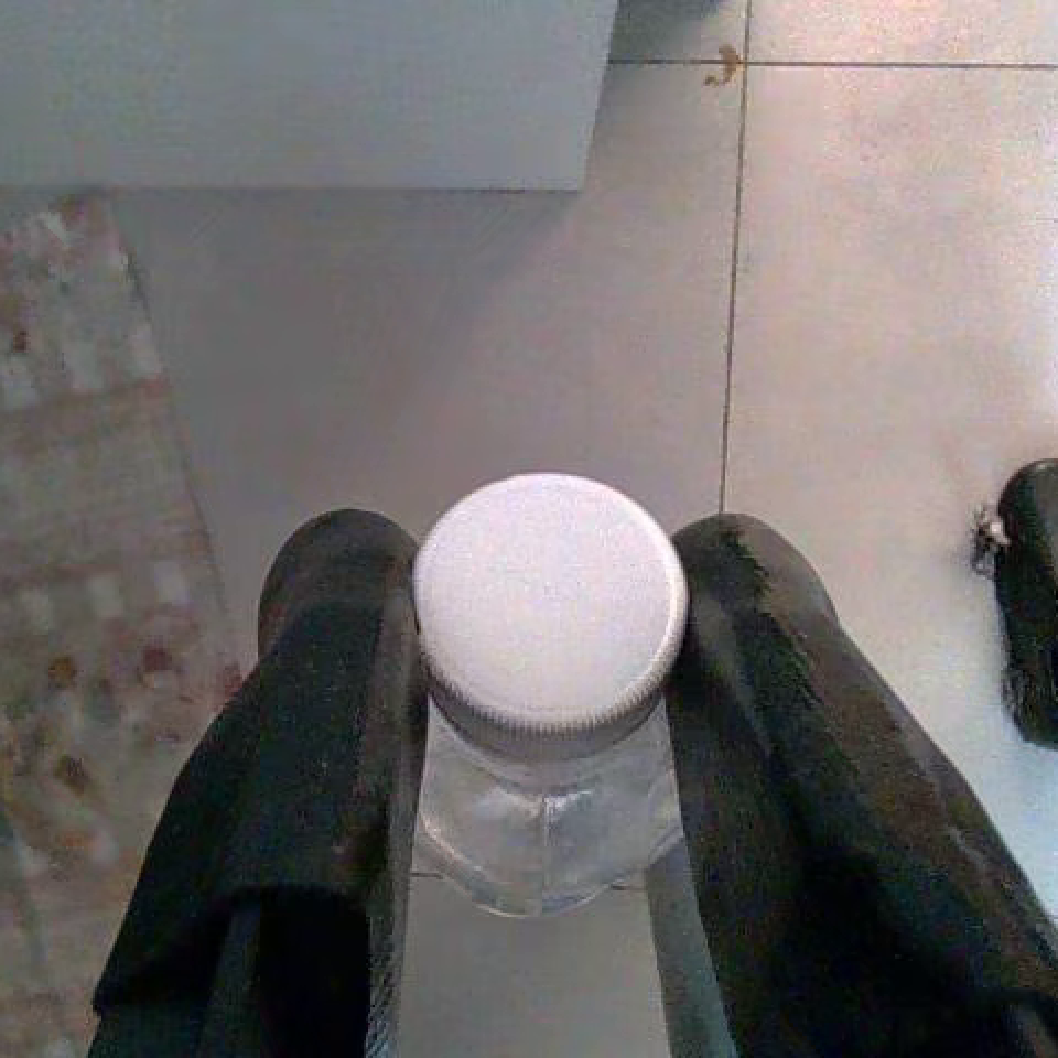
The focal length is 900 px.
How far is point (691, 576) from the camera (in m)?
0.086
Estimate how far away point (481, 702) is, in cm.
8.2
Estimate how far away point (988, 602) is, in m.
0.609
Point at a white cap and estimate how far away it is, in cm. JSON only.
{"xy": [547, 578], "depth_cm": 8.5}
